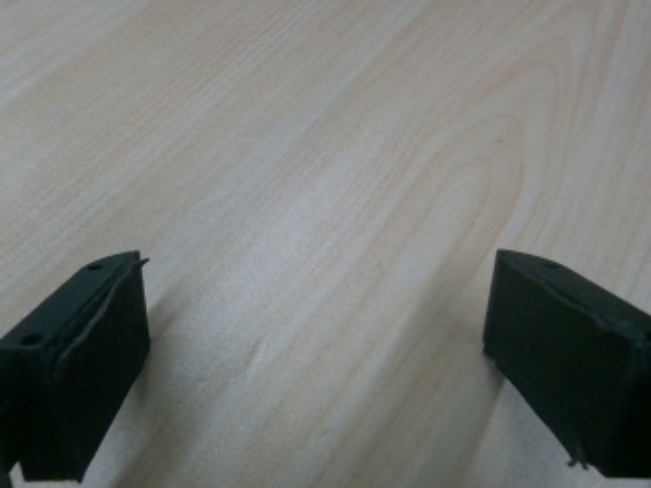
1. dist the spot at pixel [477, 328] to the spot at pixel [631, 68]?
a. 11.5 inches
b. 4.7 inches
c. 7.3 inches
b
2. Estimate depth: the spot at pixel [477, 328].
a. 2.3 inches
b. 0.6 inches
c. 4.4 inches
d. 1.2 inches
c
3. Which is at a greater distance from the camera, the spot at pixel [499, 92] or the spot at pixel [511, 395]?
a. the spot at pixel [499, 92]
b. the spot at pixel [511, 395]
a
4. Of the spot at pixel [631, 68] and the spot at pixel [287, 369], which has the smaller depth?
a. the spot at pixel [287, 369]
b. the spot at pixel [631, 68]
a
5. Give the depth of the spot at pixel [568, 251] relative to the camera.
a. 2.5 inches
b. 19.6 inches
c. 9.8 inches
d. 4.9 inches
d
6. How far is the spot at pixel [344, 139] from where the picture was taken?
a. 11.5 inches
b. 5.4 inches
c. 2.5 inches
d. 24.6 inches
b
